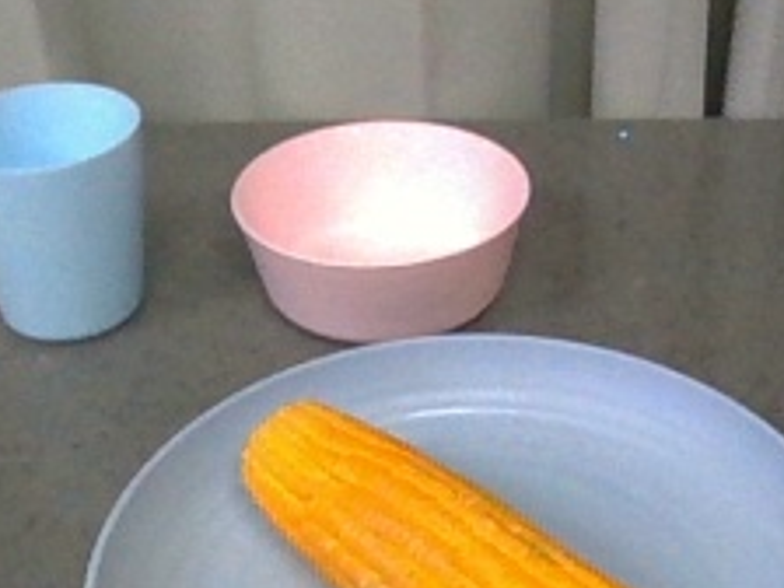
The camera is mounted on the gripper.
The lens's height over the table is 30 centimeters.
